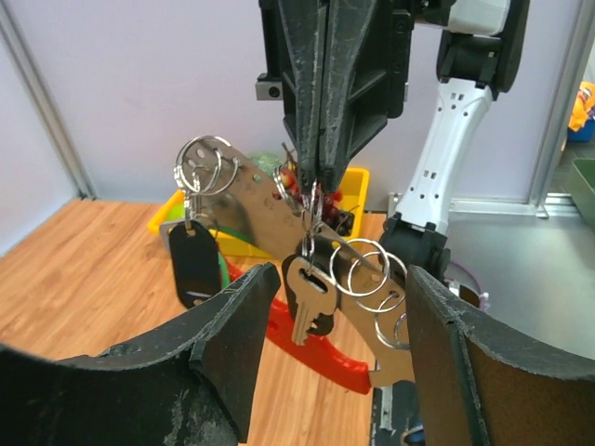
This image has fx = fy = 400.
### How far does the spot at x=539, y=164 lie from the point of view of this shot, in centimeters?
72.6 centimeters.

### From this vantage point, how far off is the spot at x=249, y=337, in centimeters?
11.8 centimeters.

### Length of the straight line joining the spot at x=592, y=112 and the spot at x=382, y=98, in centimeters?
333.6 centimeters.

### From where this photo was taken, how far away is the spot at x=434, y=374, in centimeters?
10.1 centimeters.

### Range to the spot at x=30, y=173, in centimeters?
88.1 centimeters.

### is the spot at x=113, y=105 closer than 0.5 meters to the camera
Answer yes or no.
No.

